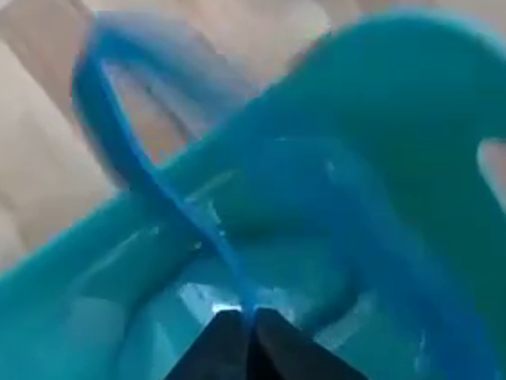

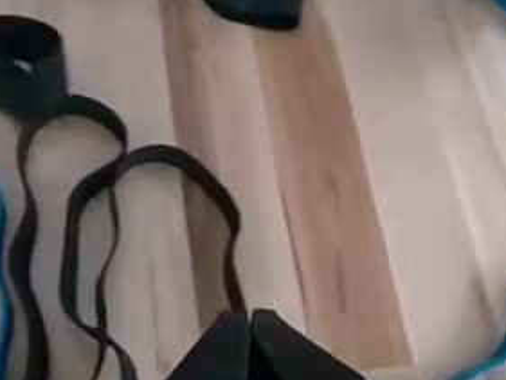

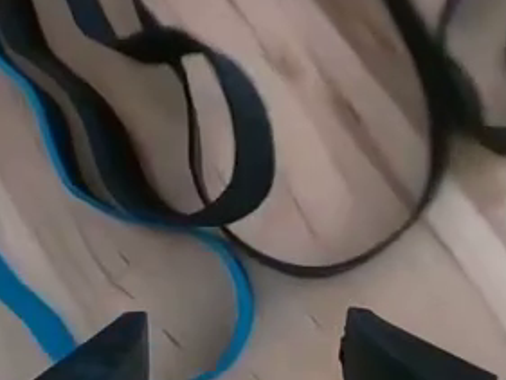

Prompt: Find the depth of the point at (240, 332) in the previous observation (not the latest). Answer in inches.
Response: 3.6 inches

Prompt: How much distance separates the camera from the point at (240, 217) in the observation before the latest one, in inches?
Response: 9.9 inches

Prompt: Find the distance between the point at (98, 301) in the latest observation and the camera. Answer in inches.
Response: 5.8 inches

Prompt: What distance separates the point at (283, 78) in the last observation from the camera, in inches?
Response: 6.1 inches

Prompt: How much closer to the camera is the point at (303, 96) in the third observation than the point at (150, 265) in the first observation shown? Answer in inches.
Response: 4.9 inches

